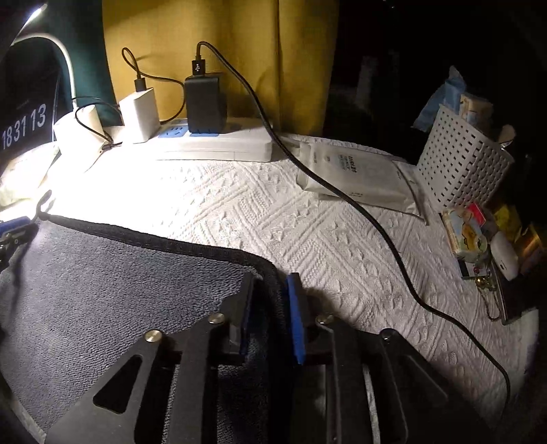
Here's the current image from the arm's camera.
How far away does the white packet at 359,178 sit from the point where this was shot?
approximately 192mm
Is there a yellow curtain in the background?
Yes, there is.
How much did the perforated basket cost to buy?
The photo doesn't show what the basket cost, so I can't tell.
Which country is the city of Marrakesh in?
Marrakesh is in Morocco.
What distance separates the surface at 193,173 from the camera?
approximately 202mm
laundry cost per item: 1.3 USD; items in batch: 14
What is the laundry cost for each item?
The laundry cost is 1.3 USD per item.
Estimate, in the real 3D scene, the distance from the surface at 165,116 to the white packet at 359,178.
approximately 276mm
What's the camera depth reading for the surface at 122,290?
approximately 107mm
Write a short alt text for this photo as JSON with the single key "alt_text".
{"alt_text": "Black gripper jaws holding the edge of a dark grey cloth on a table with a white textured cover"}
